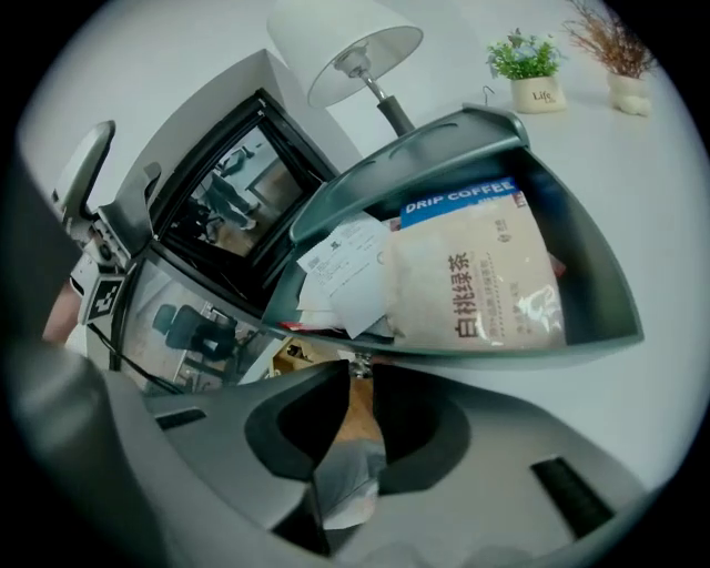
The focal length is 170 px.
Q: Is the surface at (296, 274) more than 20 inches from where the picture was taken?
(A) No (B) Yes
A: A
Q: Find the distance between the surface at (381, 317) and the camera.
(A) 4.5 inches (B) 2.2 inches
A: A
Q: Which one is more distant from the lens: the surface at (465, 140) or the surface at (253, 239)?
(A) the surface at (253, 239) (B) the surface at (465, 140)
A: A
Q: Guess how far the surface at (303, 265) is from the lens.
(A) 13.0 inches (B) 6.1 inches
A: B
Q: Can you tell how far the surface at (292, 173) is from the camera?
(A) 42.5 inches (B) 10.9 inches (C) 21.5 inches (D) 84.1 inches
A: A
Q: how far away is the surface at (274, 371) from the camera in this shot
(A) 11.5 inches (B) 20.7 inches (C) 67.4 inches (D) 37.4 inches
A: D
